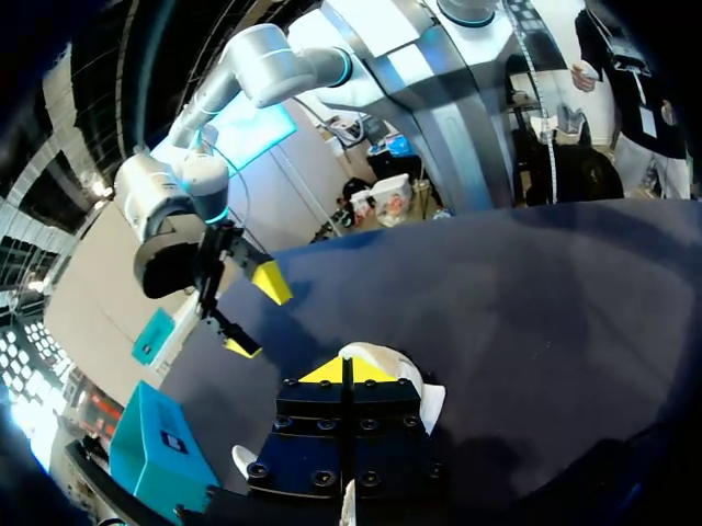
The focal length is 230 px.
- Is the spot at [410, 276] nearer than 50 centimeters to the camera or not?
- yes
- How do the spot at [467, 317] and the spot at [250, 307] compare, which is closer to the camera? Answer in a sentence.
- The closer one is the spot at [467, 317].
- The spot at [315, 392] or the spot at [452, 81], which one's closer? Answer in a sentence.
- It's the spot at [315, 392].
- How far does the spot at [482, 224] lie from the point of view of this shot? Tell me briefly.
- Approximately 37.3 centimeters.
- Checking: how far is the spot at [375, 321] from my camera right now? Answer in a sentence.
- It's 35.1 centimeters away.
